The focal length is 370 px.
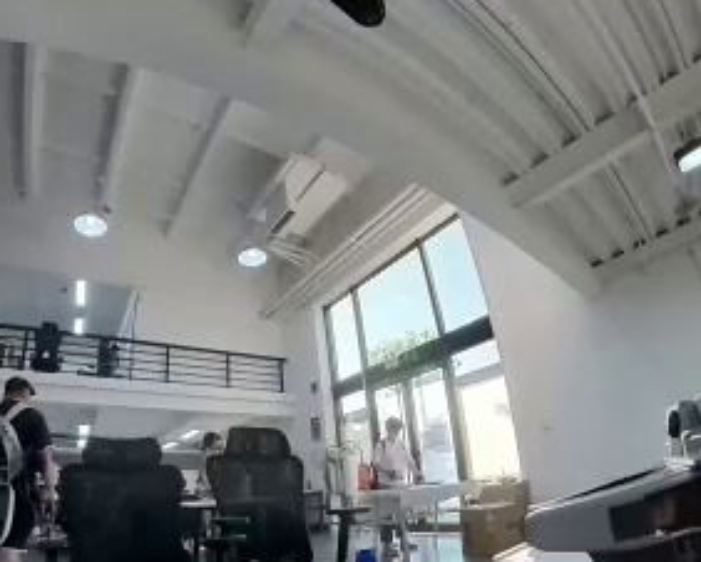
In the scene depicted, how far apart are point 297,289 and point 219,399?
2595 millimetres

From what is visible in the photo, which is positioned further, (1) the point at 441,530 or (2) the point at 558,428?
(1) the point at 441,530

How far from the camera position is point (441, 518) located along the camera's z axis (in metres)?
4.601

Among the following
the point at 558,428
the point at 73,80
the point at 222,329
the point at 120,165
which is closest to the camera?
the point at 558,428

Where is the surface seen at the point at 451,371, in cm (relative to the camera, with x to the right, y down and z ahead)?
(148.5, 125.8, 536.9)

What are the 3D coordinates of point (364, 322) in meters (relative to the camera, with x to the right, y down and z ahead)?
(0.261, 0.737, 6.936)

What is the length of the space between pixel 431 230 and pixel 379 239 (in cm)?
85.1

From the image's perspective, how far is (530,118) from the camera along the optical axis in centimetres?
221.8

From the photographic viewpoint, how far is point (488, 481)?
13.310 feet

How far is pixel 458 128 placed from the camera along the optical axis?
2.243 m

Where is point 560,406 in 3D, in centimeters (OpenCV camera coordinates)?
(232.5, 122.8, 379.6)

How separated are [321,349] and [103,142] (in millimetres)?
5319

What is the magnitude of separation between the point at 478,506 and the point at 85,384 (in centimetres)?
590.4

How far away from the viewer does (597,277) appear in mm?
3884

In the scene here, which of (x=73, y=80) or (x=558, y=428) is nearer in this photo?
(x=558, y=428)

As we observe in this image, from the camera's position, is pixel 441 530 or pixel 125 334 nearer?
pixel 441 530

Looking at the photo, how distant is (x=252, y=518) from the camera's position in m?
1.428

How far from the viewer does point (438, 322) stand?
5.736m

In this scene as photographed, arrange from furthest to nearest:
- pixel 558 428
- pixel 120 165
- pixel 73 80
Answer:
pixel 120 165
pixel 73 80
pixel 558 428

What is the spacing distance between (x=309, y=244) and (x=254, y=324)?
6.718 ft

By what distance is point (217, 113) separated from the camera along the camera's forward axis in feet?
17.757

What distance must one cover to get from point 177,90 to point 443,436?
6282 millimetres

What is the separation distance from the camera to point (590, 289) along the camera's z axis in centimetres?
375.9
